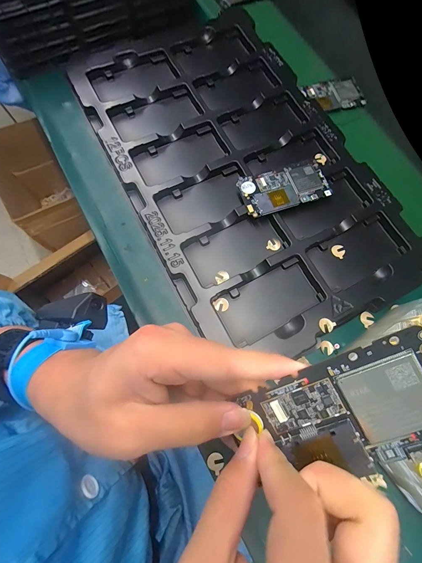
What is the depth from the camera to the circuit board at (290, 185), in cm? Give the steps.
Opposite edges: (242, 199), (324, 175)
Real size across the view ~ 12.3 cm
Size in the image = sqrt((324 - 242)**2 + (199 - 175)**2) = 85 px
Focal length ~ 270 px
Distance from the camera = focal length * real size / size in the image = 270 * 12.3 / 85 = 39.1 cm
